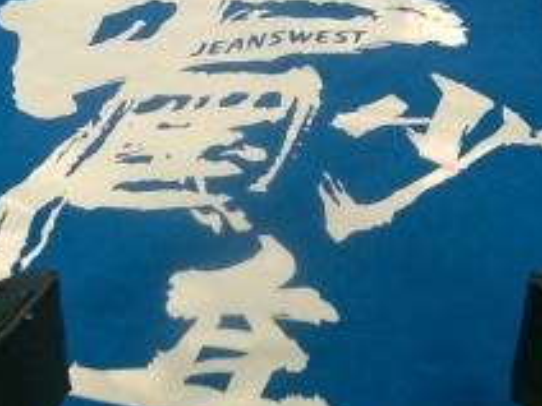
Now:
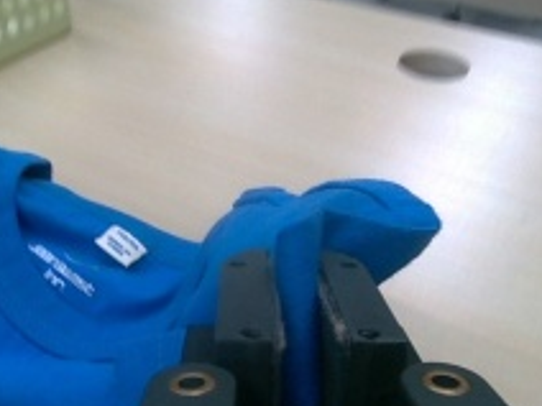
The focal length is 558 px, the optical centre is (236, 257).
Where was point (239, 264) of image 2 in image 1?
moved
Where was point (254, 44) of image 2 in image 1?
out of view
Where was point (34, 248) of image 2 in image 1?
out of view
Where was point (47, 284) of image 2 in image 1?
out of view
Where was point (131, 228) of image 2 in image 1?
out of view
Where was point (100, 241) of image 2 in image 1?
out of view
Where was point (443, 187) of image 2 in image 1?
out of view
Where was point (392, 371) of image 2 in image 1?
on the gripper
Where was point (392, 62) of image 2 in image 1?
out of view
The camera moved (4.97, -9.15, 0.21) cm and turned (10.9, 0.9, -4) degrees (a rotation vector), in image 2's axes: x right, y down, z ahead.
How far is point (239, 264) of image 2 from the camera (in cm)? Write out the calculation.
In image 1: it moved, so can't triangulate
Depth by eye ≈ 10.9 cm
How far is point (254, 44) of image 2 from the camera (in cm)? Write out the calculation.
In image 1: out of view, so can't triangulate
Depth by eye ≈ 42.0 cm
